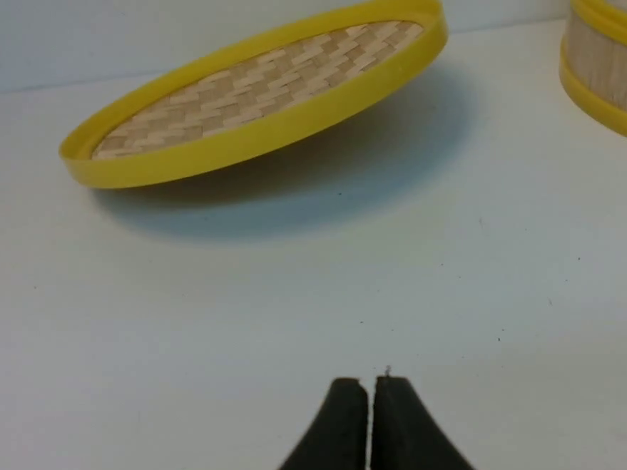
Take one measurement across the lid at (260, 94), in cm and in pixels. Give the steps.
True span ≈ 23.1 cm
Opposite edges: (69, 169), (444, 23)
Apparent span = √((444 - 69)² + (169 - 23)²) = 402 px
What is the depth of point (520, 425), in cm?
26.6
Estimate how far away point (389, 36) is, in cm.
45.1
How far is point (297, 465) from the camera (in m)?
0.084
